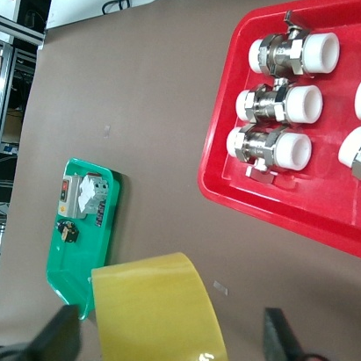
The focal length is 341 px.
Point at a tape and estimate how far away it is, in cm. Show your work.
Position in the image: (163, 333)
Opposite edges: (100, 341), (219, 326)
Size in the image = √((219 - 100)² + (341 - 326)²) = 120 px
Actual size ≈ 5.3 cm
Distance = focal length × actual size / size in the image = 341 × 5.3 / 120 = 15.1 cm
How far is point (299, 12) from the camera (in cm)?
40.0
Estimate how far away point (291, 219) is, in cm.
38.5
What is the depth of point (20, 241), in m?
1.175
